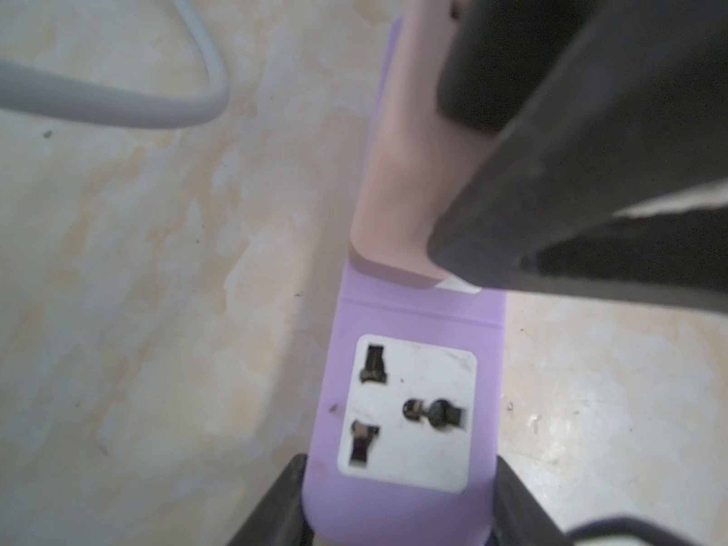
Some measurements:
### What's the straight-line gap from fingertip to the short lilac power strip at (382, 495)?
The short lilac power strip at (382, 495) is 1.2in away.

